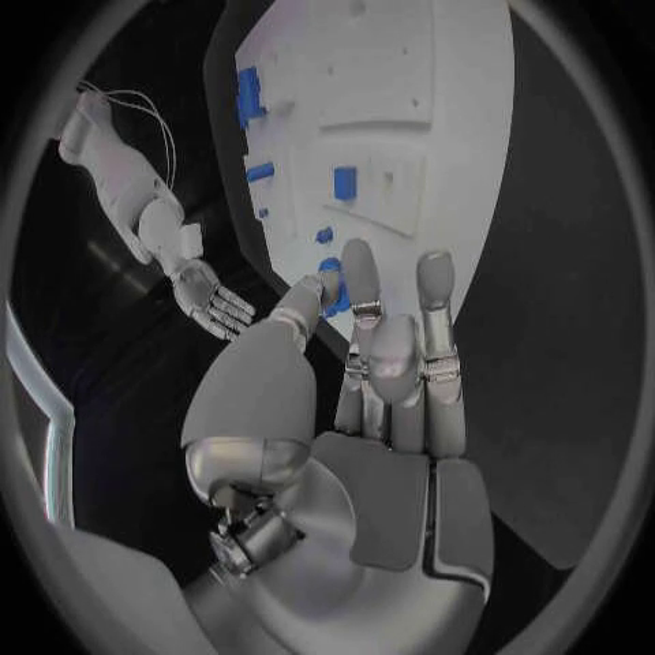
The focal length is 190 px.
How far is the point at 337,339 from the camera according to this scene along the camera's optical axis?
0.329 m

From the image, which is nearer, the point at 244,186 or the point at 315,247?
the point at 315,247

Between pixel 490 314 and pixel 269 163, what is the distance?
29.1 centimetres

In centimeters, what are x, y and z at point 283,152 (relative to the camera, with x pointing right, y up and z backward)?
(-6.0, 17.9, -19.2)

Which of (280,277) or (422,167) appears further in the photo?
(280,277)

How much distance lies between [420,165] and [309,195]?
144 millimetres

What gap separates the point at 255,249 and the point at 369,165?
1.419ft

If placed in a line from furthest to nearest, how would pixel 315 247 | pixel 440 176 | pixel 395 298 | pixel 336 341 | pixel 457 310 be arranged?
1. pixel 336 341
2. pixel 315 247
3. pixel 395 298
4. pixel 457 310
5. pixel 440 176

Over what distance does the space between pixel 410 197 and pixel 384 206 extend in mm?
24

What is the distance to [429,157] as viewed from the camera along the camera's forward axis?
0.321 feet

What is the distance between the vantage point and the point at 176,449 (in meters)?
0.549

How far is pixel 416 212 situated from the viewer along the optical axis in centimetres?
12.1

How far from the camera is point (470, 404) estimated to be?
0.521ft

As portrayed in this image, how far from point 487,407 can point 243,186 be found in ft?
1.788

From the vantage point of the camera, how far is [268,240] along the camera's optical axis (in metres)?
0.373

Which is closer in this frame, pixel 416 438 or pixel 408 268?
pixel 416 438

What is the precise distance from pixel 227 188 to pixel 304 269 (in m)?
0.430

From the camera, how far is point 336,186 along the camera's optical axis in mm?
137

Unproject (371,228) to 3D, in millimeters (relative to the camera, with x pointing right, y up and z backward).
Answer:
(39, 75, -165)

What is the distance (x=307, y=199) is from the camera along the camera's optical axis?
21.2 centimetres

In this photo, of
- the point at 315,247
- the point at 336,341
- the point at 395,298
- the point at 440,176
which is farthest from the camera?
the point at 336,341

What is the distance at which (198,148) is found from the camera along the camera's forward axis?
488 millimetres

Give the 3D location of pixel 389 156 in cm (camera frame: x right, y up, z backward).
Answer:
(4.5, 10.4, -11.4)
